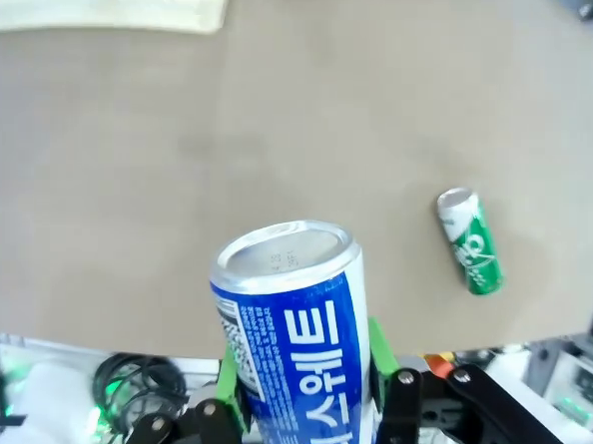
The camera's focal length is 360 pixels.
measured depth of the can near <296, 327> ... 98 millimetres
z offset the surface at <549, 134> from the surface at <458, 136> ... 70 millimetres
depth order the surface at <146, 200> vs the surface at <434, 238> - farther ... the surface at <434, 238>
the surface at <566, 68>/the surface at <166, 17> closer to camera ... the surface at <166, 17>
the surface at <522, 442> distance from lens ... 70 millimetres
